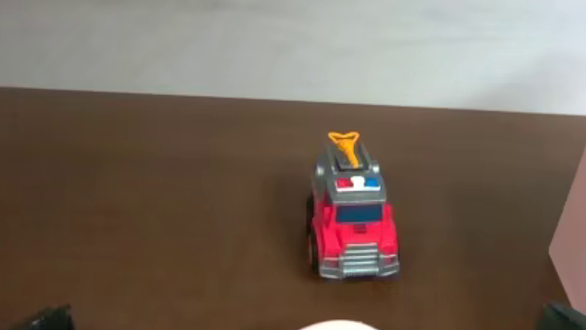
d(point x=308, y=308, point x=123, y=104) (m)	0.41
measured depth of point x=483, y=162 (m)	0.49
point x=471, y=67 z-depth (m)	0.58
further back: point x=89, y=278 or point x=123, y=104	point x=123, y=104
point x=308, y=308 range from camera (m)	0.32
